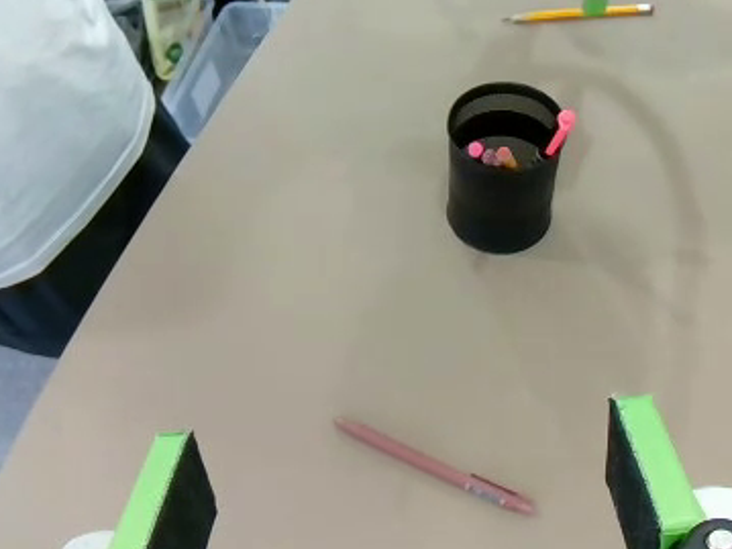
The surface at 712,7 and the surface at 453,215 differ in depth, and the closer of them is the surface at 453,215.
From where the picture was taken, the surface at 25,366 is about 164 cm away.
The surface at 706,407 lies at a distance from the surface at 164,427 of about 38 cm.
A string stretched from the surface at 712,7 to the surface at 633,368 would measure 44 cm.
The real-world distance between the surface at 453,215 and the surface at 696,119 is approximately 25 cm.
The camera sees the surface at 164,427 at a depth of 50 cm.
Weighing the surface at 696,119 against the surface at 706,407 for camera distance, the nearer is the surface at 706,407.
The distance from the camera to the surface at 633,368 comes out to 49 cm.
